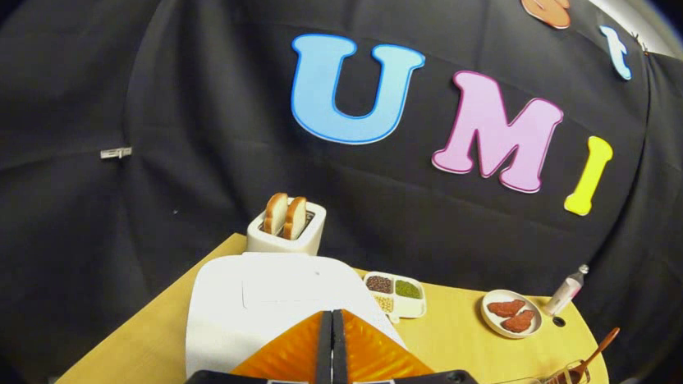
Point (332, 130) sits 24.5 in from the camera.
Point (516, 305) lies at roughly 20.7 in from the camera.
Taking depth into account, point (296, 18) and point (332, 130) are 14.7 in apart.
